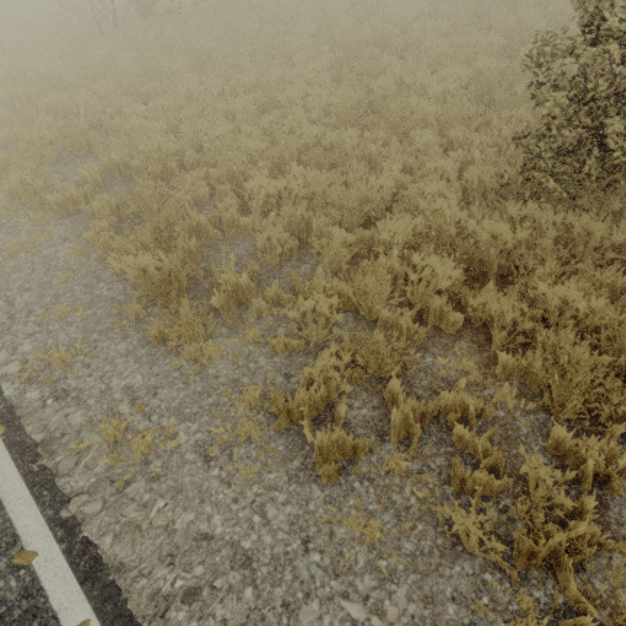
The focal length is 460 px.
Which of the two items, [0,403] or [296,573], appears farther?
[0,403]

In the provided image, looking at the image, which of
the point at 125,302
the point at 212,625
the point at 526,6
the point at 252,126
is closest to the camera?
the point at 212,625

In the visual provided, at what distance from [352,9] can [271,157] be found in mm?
9021

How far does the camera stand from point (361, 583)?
10.4 ft

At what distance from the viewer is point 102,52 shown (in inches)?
463

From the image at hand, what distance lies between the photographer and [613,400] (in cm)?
343

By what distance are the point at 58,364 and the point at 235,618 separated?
289 cm

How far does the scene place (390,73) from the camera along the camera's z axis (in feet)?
31.9

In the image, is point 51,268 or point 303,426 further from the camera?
point 51,268

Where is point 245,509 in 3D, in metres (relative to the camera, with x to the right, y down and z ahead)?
(-0.50, 1.43, 3.54)

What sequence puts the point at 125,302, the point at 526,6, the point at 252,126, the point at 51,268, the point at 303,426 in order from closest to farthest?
the point at 303,426 < the point at 125,302 < the point at 51,268 < the point at 252,126 < the point at 526,6

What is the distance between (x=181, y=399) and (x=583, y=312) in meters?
3.80

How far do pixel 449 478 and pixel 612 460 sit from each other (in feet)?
3.75

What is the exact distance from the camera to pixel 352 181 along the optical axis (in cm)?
672

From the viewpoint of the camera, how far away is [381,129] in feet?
25.2

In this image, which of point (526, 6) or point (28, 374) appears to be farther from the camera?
point (526, 6)

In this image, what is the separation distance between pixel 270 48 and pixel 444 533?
12.0 m

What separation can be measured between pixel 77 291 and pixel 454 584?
4775 millimetres

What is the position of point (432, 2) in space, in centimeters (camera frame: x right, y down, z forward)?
(355, -926, 1311)

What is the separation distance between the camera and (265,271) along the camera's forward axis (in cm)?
546

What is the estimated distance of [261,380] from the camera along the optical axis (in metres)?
4.34

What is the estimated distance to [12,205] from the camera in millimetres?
6961

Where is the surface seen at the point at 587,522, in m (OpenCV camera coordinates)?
(1.63, 1.23, 2.89)
